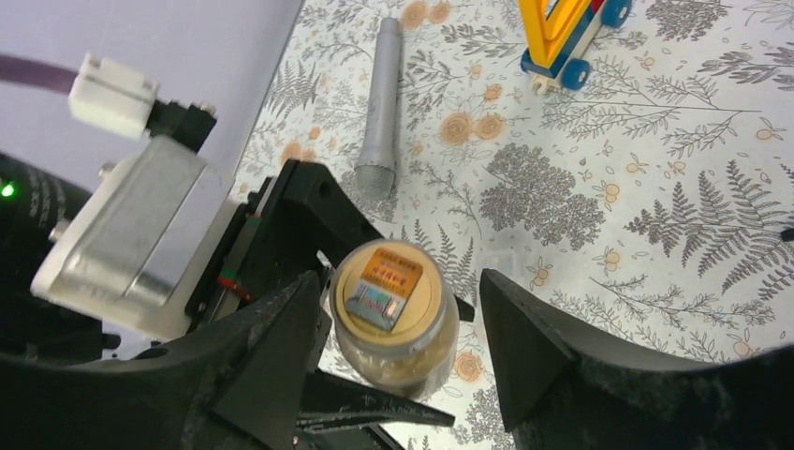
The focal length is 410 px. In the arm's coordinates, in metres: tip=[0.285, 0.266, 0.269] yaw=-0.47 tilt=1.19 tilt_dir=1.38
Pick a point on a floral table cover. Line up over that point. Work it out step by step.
Floral table cover: at (608, 189)
Where the gripper would land: (398, 279)
Offset right in the image ≈ 0.041 m
Offset up in the image ≈ 0.098 m
Image right, in the arm's axes = (cos(yaw), sin(yaw)) = (cos(-0.47), sin(-0.47)) = (0.892, -0.453)
Image up, in the arm's axes = (-sin(yaw), cos(yaw)) = (0.453, 0.892)
Move = offset right × image right + offset up × image up = 0.041 × (0.892, -0.453) + 0.098 × (0.453, 0.892) = (0.081, 0.069) m
Target = tip + move = (0.285, 0.266) + (0.081, 0.069) = (0.366, 0.335) m
Length of the move = √(0.081² + 0.069²) = 0.106 m
Lined up to begin with (within 0.02 m)? 0.106 ≥ 0.02, so no
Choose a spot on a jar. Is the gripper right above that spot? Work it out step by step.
Jar: at (401, 356)
Where the gripper would land: (398, 279)
Offset right in the image ≈ 0.005 m
Offset up in the image ≈ -0.027 m
Image right, in the arm's axes = (cos(yaw), sin(yaw)) = (cos(-0.47), sin(-0.47)) = (0.892, -0.453)
Image up, in the arm's axes = (-sin(yaw), cos(yaw)) = (0.453, 0.892)
Move = offset right × image right + offset up × image up = 0.005 × (0.892, -0.453) + (-0.027) × (0.453, 0.892) = (-0.008, -0.026) m
Target = tip + move = (0.285, 0.266) + (-0.008, -0.026) = (0.277, 0.240) m
Length of the move = √((-0.008)² + (-0.026)²) = 0.027 m
Lined up (within 0.02 m)? 0.027 ≥ 0.02, so no
